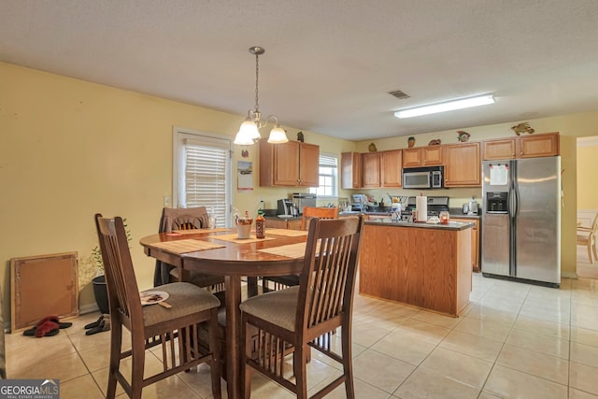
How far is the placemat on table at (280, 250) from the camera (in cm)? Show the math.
Opposite edges: (259, 251), (306, 243)
True size: about 26.7 cm
Size in pixels = sqrt((306 - 259)^2 + (251 - 243)^2) = 48 px
Focal length: about 300 px
Distance = focal length * true size / size in pixels = 300 * 26.7 / 48 = 166.9 cm
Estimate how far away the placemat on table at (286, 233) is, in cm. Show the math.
Opposite edges: (265, 231), (307, 234)
True size: about 34.7 cm
Size in pixels = sqrt((307 - 265)^2 + (234 - 231)^2) = 42 px
Distance = focal length * true size / size in pixels = 300 * 34.7 / 42 = 247.9 cm
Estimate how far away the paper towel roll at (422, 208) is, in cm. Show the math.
Opposite edges: (421, 195), (421, 222)
True size: about 29.0 cm
Size in pixels = 222 - 195 = 27 px
Distance = focal length * true size / size in pixels = 300 * 29.0 / 27 = 322.2 cm
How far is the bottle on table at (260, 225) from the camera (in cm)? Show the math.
Opposite edges: (260, 209), (260, 238)
True size: about 22.1 cm
Size in pixels = 238 - 209 = 29 px
Distance = focal length * true size / size in pixels = 300 * 22.1 / 29 = 228.6 cm
